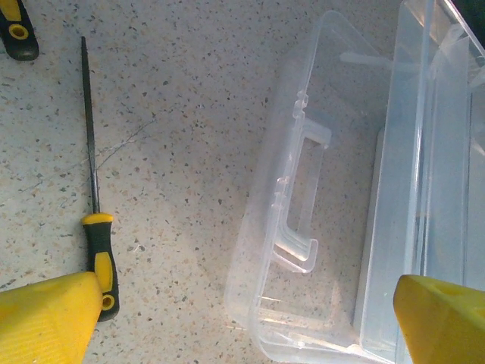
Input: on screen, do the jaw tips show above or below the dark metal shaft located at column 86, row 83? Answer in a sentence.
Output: In the picture, the jaw tips are below the dark metal shaft located at column 86, row 83.
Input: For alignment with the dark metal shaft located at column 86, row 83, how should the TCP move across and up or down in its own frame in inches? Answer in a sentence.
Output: Lining the jaws up with the dark metal shaft located at column 86, row 83 requires a translation of 4.0 in left and 1.8 in up.
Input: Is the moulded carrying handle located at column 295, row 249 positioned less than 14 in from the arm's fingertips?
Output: yes
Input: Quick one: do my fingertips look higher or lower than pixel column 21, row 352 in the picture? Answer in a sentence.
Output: In the picture, the fingertips appear higher than pixel column 21, row 352.
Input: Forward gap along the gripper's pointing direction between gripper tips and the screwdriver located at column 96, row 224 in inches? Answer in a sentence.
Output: The approach depth from the fingertips to the screwdriver located at column 96, row 224 is about 2.7 in.
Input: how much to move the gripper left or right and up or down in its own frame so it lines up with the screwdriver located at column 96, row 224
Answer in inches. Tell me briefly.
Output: Go 3.4 in left and 1.0 in down.
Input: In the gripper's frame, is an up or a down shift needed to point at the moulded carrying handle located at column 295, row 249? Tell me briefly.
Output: Shift down.
